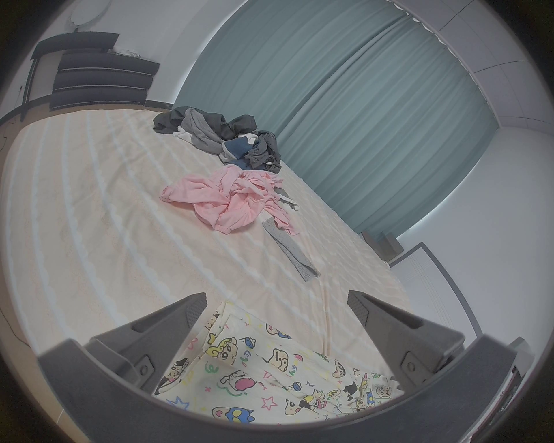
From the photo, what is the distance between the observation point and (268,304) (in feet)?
0.918

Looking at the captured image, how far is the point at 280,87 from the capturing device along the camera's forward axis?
3.790ft

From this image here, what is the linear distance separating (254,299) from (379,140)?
1.598m

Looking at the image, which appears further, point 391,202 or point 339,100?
point 391,202

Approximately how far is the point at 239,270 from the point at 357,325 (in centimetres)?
44.8

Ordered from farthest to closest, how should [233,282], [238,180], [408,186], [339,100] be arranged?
[408,186]
[339,100]
[238,180]
[233,282]

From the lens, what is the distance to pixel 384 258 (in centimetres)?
141.0

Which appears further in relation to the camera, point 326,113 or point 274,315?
point 326,113

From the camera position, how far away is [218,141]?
0.510m

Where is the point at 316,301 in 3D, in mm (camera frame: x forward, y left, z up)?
(367, -106, -216)

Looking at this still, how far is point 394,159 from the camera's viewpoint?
114.1 centimetres

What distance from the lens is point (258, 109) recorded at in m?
1.307

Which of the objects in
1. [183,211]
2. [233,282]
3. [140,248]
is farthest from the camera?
[183,211]

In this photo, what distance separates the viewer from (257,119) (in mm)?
1359

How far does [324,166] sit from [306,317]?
1376 millimetres

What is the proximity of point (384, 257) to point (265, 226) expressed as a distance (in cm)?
160.8

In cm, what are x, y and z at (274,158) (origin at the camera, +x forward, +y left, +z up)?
(60.1, 0.9, 26.4)

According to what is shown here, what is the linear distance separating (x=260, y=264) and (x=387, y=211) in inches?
65.40

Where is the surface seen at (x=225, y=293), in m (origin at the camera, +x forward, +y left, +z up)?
(0.242, 0.092, -0.127)

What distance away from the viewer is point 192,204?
300mm

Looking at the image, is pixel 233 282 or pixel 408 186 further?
pixel 408 186

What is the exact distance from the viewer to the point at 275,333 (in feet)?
0.724

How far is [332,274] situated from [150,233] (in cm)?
55.1
